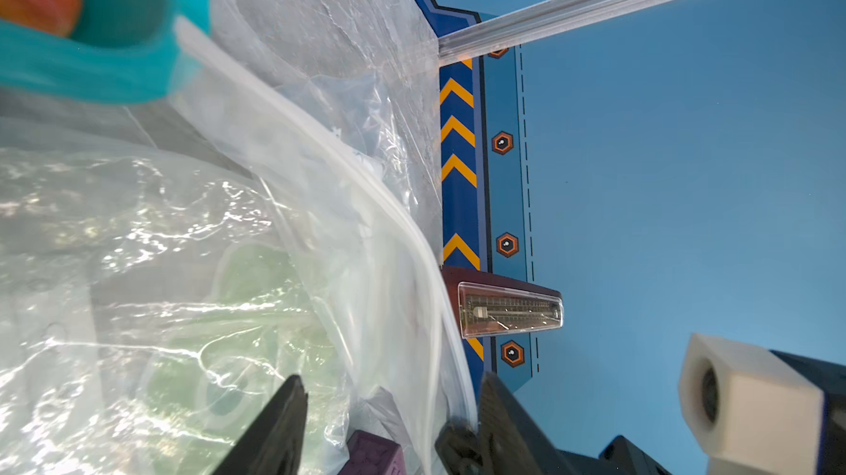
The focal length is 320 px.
Should a centred tool travel away from or towards the right side of the frame to grab the teal basket at (118, 62)?
Answer: Away from.
With the camera turning leftward, would whatever is at the centre of the current view leave the shot earlier or later than the teal basket at (118, 62)?
Answer: Earlier.
